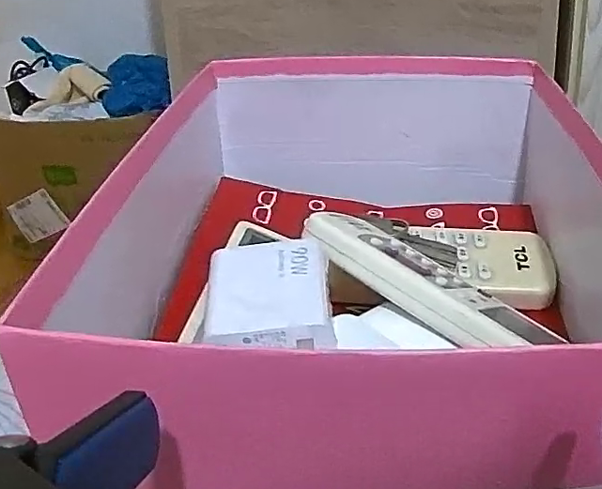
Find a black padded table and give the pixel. This photo doesn't show any black padded table.
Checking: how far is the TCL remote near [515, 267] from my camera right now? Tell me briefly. About 36.8 cm from the camera.
